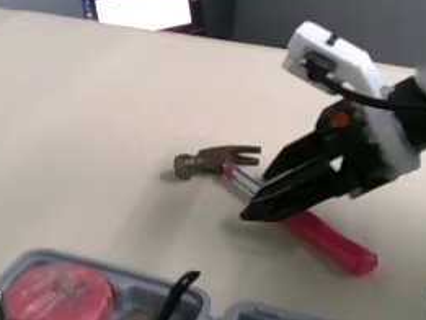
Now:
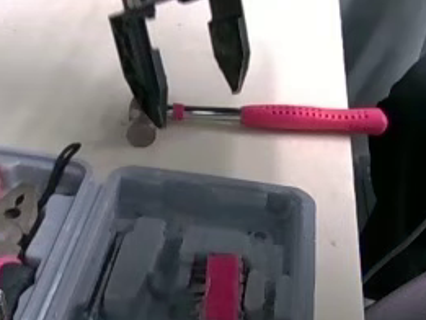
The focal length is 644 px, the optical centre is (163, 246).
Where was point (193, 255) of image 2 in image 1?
out of view
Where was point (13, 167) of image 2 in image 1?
[128, 288]
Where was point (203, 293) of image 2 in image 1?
out of view
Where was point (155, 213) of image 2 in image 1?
out of view
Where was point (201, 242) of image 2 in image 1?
out of view
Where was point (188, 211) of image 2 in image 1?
out of view
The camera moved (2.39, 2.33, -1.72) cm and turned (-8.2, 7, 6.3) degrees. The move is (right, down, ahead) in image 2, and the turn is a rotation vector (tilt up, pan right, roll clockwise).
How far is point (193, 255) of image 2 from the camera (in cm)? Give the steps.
Same point in image 1: out of view, so can't triangulate
Estimated depth ≈ 33.2 cm
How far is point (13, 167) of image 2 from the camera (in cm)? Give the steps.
Same point in image 1: (128, 288)
Lens distortion: small
Without the rotation = (128, 288) rotated by (8.2, -7, -6.3) degrees = (48, 204)
Parallax in y = 204 - 167 = 37 px
Pixels from centre = 204 - 246 = -42 px
Depth = (focal length * move down - pixels from centre * move ahead) / parallax = (644 * 2.33 - (-42) * (-1.72)) / 37 = (1500.52 - 72.24) / 37 = 1428.28 / 37 = 38.6 cm
